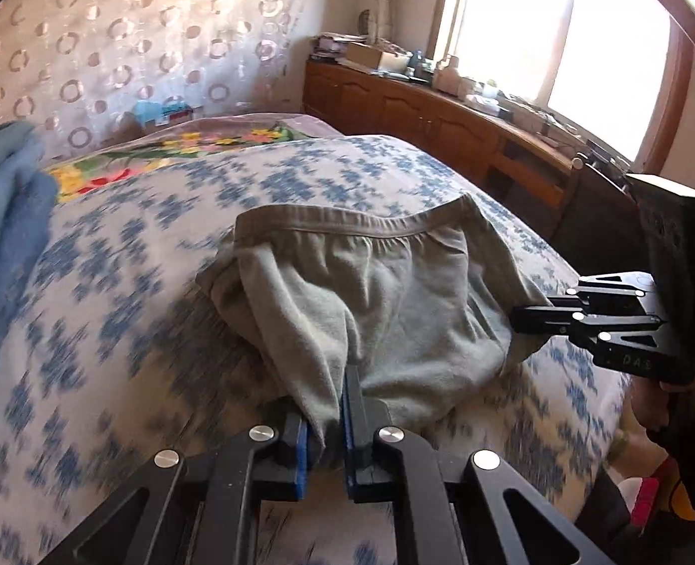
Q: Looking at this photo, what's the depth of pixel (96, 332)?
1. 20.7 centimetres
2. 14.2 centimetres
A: 2
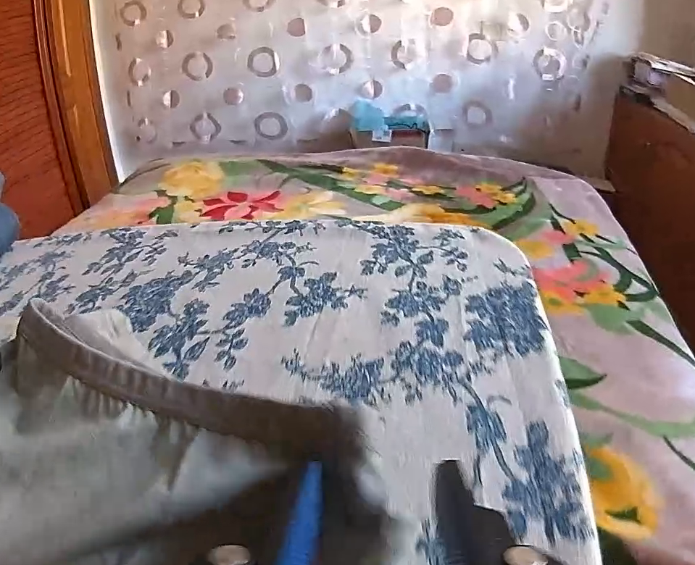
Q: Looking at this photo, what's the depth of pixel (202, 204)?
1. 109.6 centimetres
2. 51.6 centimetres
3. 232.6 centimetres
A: 1
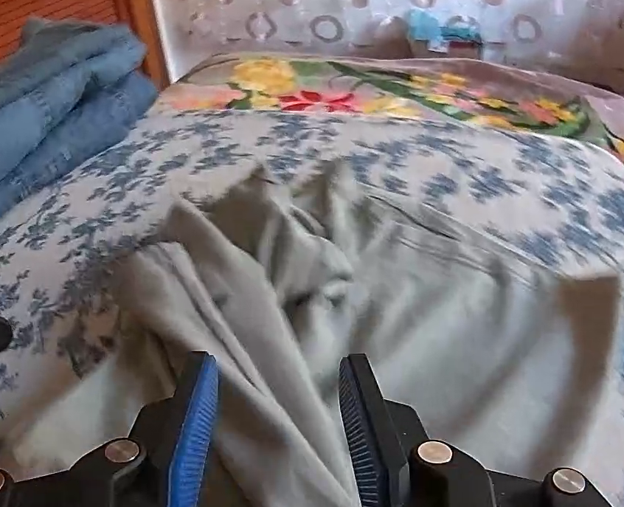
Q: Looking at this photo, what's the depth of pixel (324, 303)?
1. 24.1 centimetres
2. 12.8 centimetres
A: 1
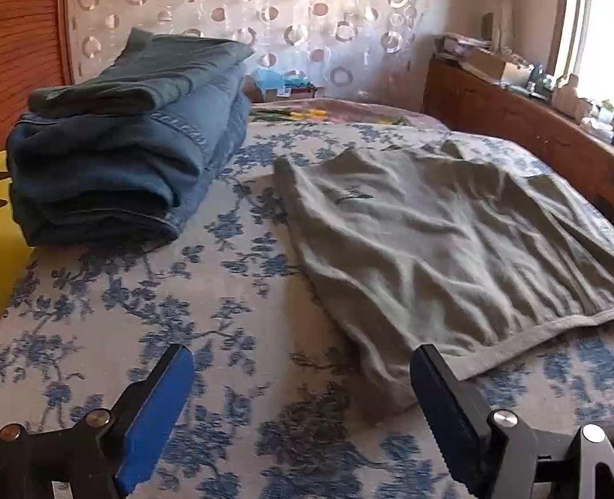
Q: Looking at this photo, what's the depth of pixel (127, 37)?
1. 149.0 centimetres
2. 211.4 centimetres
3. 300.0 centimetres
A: 1
